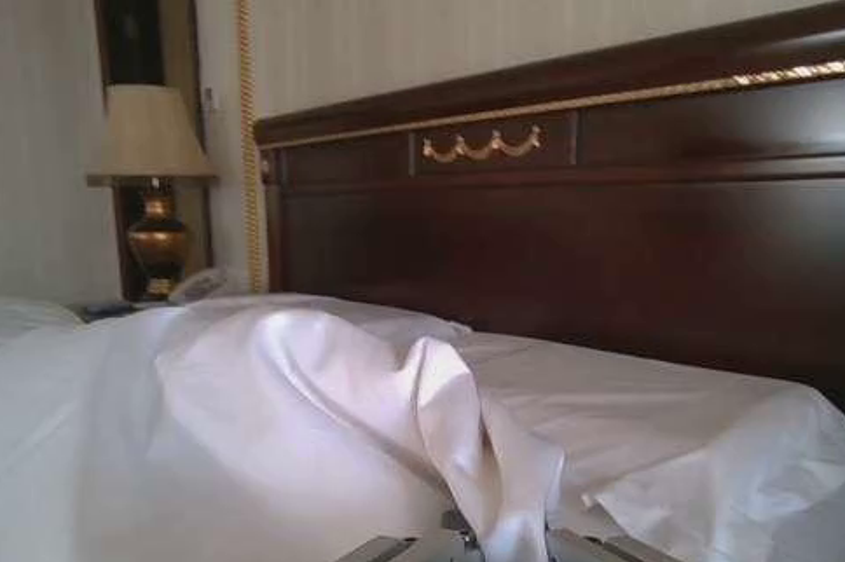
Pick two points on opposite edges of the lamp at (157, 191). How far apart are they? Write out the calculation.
Real span ≈ 59.6 cm
Opposite edges: (110, 85), (186, 254)
Span in the image = √((186 − 110)² + (254 − 85)²) = 185 px
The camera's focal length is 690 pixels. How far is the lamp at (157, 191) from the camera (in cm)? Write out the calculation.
Distance from the camera = focal length × real span ÷ span in the image = 690 × 59.6 ÷ 185 = 222.3 cm
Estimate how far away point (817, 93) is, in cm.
95.4
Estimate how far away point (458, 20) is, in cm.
150.1
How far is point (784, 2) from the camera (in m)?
1.01
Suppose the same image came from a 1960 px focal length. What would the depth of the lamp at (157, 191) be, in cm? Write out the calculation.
Distance from the camera = focal length × real span ÷ span in the image = 1960 × 59.6 ÷ 185 = 631.4 cm
